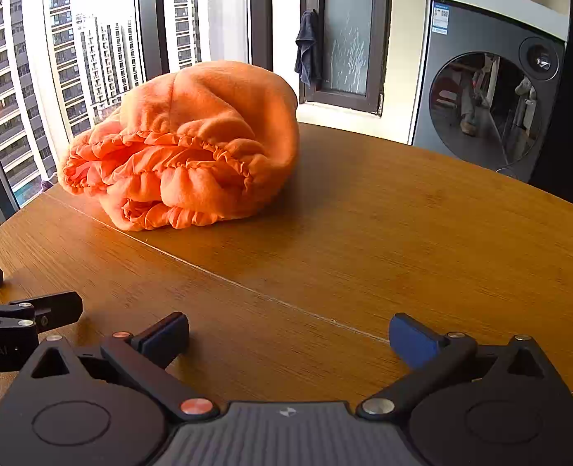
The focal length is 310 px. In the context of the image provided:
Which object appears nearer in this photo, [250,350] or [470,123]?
[250,350]

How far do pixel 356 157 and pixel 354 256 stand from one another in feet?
0.471

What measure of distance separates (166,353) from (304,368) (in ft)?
0.204

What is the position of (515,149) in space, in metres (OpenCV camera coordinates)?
(0.986, -0.374, 1.026)

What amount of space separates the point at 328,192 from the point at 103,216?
187 millimetres

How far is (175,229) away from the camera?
20.7 cm

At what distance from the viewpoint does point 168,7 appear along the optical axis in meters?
0.829

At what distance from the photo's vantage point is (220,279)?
0.567 ft

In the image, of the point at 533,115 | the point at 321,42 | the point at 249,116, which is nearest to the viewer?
the point at 249,116

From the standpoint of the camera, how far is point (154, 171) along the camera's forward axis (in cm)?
18.8

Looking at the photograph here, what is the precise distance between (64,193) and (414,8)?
1399 millimetres

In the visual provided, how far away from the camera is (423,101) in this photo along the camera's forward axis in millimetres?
1159

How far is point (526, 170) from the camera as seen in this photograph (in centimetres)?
104.4

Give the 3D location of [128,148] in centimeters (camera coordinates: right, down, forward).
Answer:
(-11.2, -6.1, 19.4)

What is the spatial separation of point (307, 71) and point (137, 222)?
1.413m

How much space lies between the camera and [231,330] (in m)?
0.145

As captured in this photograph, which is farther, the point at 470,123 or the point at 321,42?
the point at 321,42

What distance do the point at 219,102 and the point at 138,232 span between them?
11.4cm

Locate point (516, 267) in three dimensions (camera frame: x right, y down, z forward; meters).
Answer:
(0.168, 0.023, 0.178)

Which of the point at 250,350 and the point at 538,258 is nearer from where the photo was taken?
the point at 250,350

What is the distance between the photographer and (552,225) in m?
0.216

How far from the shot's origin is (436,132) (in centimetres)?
120.4

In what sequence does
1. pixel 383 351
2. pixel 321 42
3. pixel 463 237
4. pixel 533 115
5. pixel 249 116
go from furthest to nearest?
pixel 321 42
pixel 533 115
pixel 249 116
pixel 463 237
pixel 383 351
